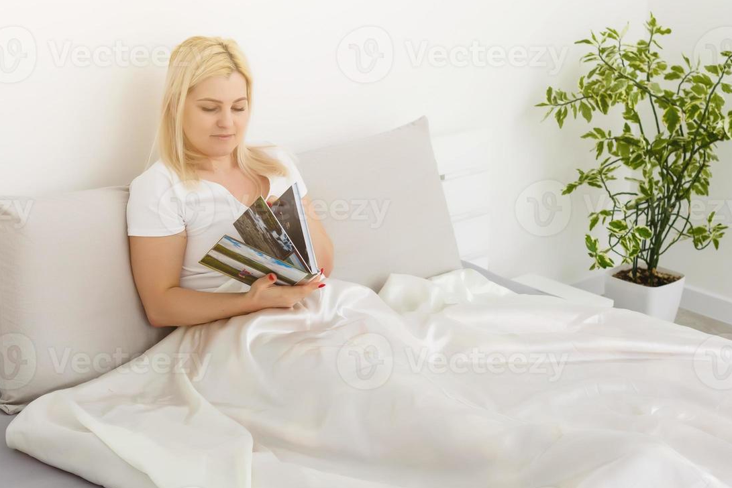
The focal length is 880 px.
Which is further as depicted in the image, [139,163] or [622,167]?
[622,167]

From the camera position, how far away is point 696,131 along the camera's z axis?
2936 mm

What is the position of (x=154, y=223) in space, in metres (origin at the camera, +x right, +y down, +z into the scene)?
(-0.46, -0.05, 1.96)

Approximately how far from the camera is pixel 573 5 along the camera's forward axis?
312 cm

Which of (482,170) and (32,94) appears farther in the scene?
(482,170)

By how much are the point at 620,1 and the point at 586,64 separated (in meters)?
0.30

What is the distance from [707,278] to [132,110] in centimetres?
231

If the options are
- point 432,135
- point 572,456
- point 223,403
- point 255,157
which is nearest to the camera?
point 572,456

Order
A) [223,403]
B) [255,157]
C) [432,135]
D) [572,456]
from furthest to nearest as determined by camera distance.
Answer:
1. [432,135]
2. [255,157]
3. [223,403]
4. [572,456]

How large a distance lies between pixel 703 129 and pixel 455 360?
59.4 inches

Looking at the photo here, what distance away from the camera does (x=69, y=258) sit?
1.89m

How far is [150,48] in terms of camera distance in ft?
7.22

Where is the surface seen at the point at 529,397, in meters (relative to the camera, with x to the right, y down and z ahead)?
(0.33, 0.31, 1.79)

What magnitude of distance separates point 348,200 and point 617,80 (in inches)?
46.9

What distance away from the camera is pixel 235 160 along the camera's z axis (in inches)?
84.3

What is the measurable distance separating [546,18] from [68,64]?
5.53ft

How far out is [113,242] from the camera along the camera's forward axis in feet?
6.43

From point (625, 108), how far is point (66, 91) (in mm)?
1947

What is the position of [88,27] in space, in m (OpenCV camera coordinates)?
(-0.65, -0.51, 2.09)

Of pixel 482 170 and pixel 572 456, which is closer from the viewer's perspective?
pixel 572 456

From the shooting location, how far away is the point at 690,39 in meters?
3.27

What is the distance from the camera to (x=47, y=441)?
1701mm

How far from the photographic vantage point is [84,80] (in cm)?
211
